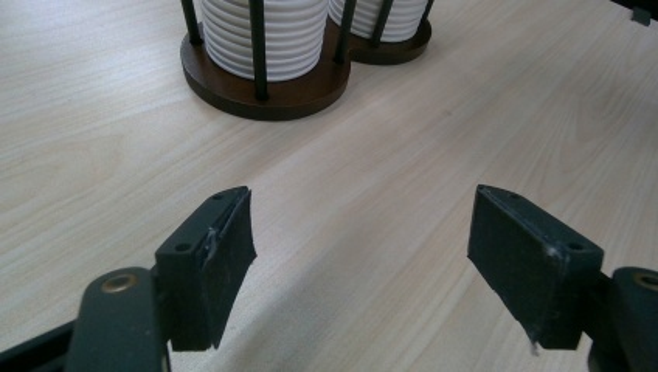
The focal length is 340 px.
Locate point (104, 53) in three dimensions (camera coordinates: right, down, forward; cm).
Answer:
(-14.0, -8.3, 20.7)

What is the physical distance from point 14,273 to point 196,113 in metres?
0.107

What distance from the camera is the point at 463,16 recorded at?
32.8 centimetres

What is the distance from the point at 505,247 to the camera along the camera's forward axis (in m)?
0.073

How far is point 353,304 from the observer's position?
14.1cm

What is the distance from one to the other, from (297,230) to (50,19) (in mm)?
220

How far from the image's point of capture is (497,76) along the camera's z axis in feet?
0.890

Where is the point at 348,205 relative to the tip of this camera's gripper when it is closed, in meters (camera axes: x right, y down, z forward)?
(0.000, 0.002, 0.057)

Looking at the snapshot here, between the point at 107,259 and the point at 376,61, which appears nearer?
the point at 107,259

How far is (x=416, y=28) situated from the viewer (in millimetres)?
259

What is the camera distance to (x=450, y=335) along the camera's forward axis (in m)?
0.140

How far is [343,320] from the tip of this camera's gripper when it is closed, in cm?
5.3

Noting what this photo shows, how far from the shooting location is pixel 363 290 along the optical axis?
0.146 meters

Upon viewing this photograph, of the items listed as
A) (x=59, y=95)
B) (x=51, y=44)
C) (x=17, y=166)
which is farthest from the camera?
(x=51, y=44)

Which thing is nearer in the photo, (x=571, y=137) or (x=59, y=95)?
(x=59, y=95)

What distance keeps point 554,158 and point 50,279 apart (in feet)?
0.912

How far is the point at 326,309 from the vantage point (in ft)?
0.453

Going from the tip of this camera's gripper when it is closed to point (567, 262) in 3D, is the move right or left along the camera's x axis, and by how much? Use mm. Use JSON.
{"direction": "right", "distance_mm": 33}

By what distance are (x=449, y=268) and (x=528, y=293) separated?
94 millimetres

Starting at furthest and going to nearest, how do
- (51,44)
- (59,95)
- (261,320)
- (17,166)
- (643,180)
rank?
(643,180), (51,44), (59,95), (17,166), (261,320)

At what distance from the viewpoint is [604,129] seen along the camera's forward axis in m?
0.253

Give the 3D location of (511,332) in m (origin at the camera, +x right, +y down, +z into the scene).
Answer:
(0.079, 0.064, 0.146)

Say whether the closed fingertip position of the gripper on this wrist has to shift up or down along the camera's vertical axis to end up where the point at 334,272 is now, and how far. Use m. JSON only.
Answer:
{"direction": "down", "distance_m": 0.030}

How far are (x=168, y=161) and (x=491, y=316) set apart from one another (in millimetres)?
169

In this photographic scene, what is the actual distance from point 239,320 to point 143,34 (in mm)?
202

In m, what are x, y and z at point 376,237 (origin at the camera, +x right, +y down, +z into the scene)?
(0.023, 0.025, 0.162)

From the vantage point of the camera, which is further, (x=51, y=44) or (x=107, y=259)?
(x=51, y=44)
